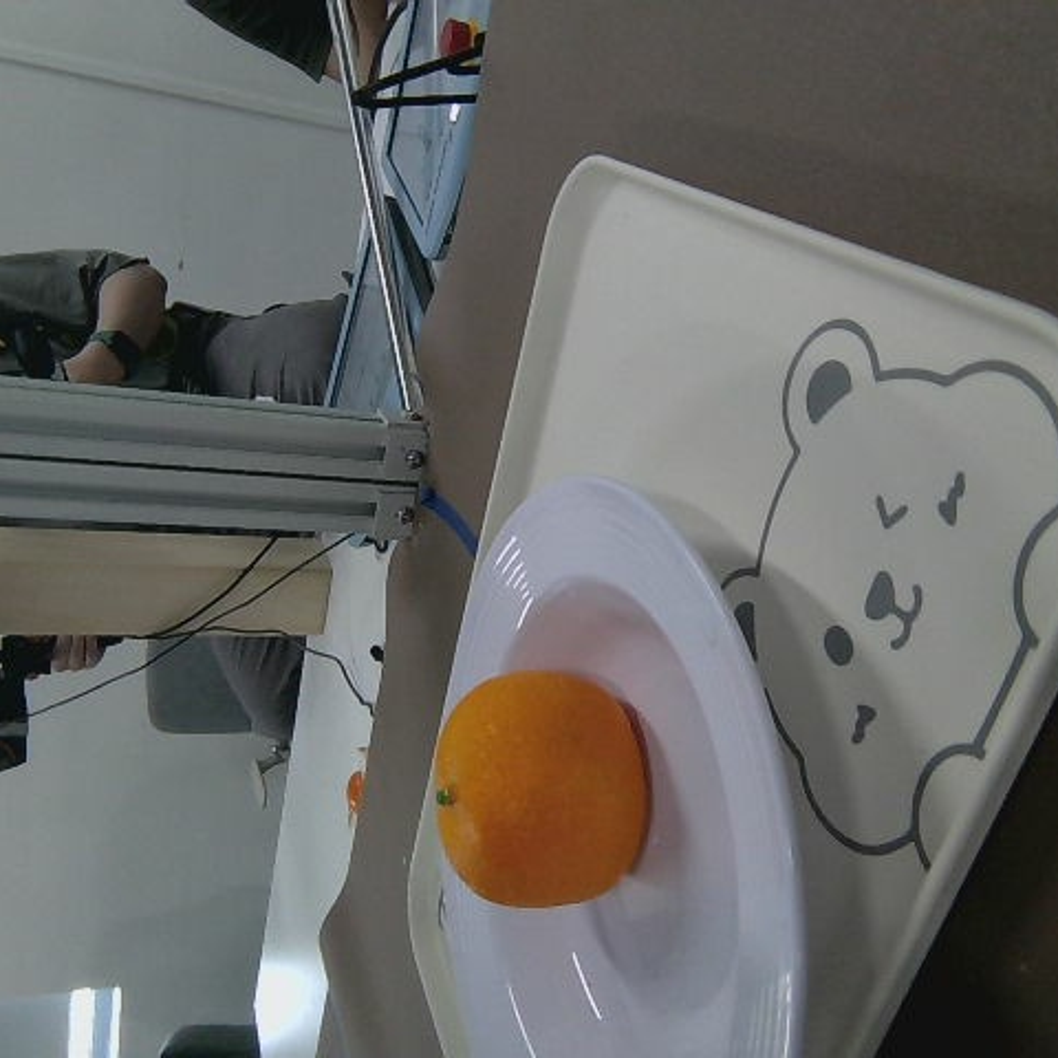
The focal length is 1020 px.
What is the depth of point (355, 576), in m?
1.137
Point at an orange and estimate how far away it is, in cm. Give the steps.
Location: (541, 759)
Edge pixels: (528, 670), (554, 905)
Apparent size = √((554 - 528)² + (905 - 670)²) = 236 px
Real size ≈ 7.1 cm
Distance = focal length × real size / apparent size = 1020 × 7.1 / 236 = 30.7 cm
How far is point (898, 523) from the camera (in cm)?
22.9
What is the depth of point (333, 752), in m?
1.176
